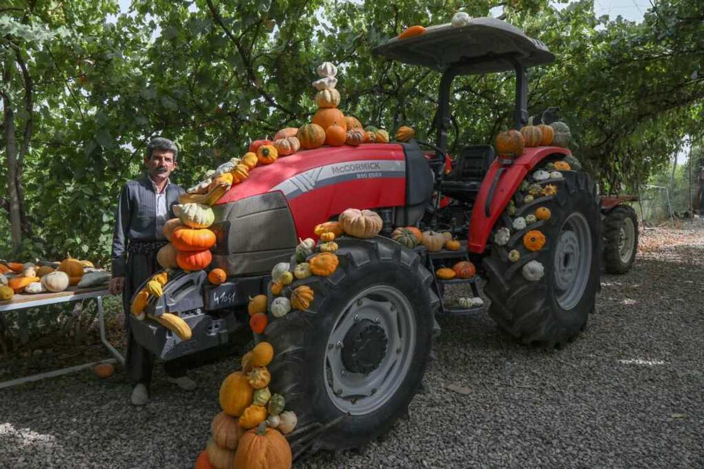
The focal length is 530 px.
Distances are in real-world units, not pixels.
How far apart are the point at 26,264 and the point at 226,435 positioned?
2395 millimetres

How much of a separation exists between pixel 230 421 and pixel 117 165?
301cm

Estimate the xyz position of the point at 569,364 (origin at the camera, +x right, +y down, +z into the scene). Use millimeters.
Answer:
(1541, 923, 3752)

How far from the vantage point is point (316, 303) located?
235 cm

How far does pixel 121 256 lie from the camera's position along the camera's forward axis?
3379mm

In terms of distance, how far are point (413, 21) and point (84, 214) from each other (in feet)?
12.6

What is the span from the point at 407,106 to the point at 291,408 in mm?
4761

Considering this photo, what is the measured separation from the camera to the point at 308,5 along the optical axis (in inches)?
207

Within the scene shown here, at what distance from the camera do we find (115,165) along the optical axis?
14.9ft

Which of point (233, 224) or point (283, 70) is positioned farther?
point (283, 70)

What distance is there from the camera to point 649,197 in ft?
47.7

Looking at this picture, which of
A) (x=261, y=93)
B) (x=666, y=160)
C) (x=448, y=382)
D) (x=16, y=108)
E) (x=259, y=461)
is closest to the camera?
(x=259, y=461)

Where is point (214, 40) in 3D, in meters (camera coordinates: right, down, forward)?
(-1.25, -1.75, 4.79)

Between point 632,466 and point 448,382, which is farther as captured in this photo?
point 448,382

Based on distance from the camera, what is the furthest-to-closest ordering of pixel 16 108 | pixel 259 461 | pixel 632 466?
pixel 16 108, pixel 632 466, pixel 259 461

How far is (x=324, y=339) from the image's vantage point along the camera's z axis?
7.82 ft

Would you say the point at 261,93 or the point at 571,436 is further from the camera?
the point at 261,93

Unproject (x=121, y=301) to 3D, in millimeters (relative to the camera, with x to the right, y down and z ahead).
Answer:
(-2360, 684, 5418)

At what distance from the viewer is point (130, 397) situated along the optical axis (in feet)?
10.8

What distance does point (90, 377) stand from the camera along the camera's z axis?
3.62 metres

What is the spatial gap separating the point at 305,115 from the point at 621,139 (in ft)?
17.6

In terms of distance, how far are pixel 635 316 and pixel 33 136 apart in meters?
5.86

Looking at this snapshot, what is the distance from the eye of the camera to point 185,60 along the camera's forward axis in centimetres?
479
